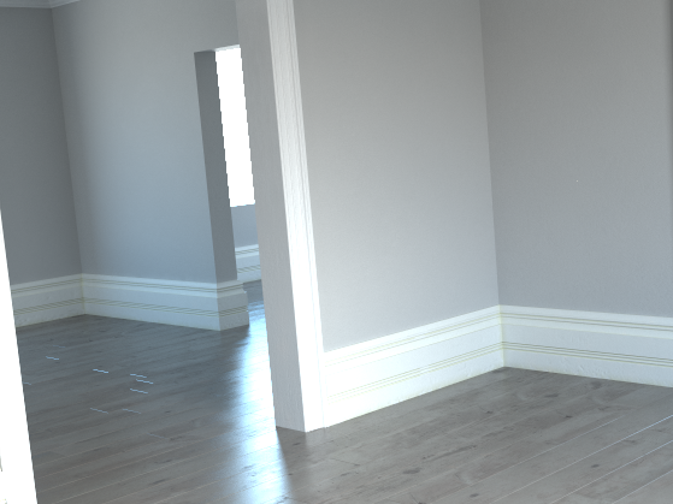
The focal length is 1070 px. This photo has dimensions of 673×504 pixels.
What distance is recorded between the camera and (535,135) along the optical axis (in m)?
5.80

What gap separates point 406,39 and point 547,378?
6.46 feet

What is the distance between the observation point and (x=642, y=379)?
215 inches

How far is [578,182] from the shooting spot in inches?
222

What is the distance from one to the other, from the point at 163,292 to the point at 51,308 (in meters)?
1.29

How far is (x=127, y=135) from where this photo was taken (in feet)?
28.7

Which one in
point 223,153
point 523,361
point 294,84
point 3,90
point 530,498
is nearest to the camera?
point 530,498

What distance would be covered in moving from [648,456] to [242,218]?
6.93 metres

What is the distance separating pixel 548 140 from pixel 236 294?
3257 mm

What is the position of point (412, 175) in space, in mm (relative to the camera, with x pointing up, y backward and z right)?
(405, -5616, 401)

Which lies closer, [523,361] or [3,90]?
[523,361]

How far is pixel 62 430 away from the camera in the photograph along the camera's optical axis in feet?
18.3

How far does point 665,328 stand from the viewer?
5.34 metres

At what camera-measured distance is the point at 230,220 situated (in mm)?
8199

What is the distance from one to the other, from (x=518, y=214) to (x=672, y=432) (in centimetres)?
175

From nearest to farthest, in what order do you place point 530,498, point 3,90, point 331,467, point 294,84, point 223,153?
point 530,498 < point 331,467 < point 294,84 < point 223,153 < point 3,90

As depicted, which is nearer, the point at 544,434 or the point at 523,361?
the point at 544,434

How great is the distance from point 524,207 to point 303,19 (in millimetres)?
1693

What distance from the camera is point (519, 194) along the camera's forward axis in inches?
233

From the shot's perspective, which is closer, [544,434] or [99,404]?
[544,434]

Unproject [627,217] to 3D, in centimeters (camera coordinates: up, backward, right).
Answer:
(18, -544, 150)

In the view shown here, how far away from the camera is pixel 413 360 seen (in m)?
5.60

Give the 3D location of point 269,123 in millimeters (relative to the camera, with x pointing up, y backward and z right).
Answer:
(600, -5014, -312)
